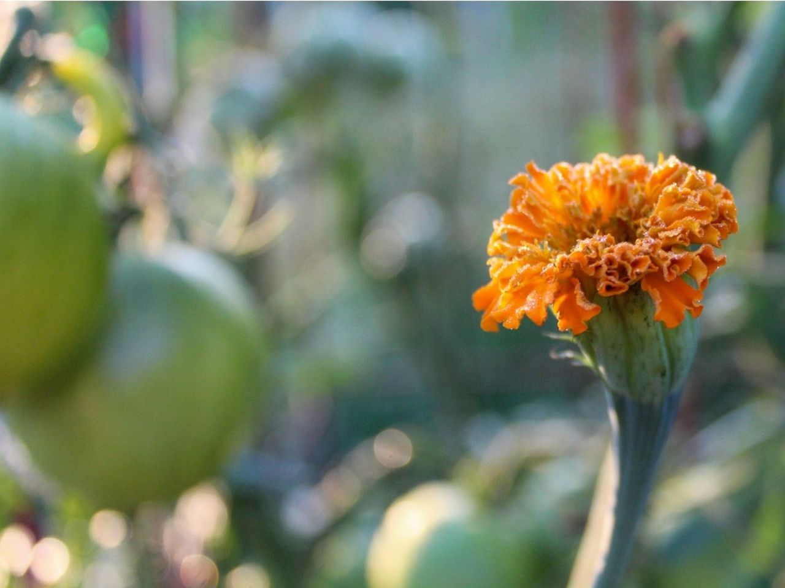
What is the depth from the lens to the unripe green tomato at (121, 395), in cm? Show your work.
Opposite edges: (233, 271), (69, 489)
Actual size across the line of sight ~ 12.4 cm
Apparent size = sqrt((233 - 69)**2 + (489 - 271)**2) = 273 px
Focal length ~ 870 px
Depth = focal length * actual size / apparent size = 870 * 12.4 / 273 = 39.5 cm
